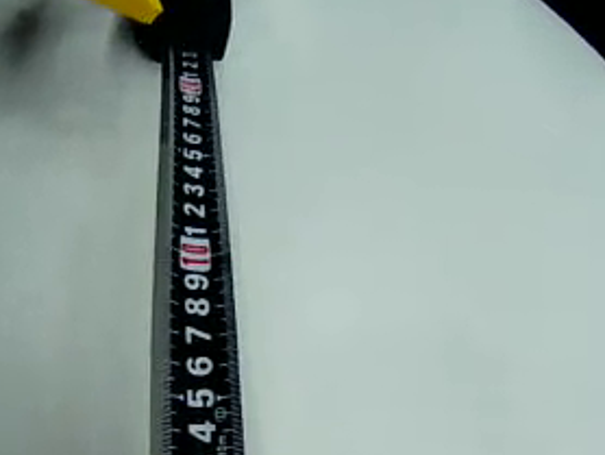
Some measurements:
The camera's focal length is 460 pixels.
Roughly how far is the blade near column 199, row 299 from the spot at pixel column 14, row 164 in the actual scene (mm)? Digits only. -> 117
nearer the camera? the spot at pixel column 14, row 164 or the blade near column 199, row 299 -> blade near column 199, row 299
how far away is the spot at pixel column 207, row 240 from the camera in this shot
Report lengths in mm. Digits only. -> 154
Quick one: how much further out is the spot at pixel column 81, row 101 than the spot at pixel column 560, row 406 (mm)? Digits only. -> 53
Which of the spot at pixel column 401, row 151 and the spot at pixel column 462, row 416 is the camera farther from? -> spot at pixel column 401, row 151
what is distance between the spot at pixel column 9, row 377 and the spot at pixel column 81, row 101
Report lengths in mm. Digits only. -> 144
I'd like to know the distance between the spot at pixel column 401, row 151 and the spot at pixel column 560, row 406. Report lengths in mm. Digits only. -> 132
